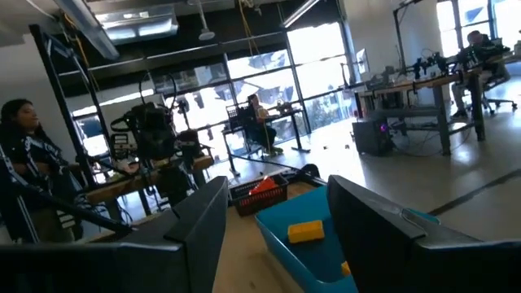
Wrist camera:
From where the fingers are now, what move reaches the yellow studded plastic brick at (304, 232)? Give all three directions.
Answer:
Right 72 mm, then down 263 mm, then forward 303 mm
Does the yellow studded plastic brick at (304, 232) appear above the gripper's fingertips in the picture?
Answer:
No
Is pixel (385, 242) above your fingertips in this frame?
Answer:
No
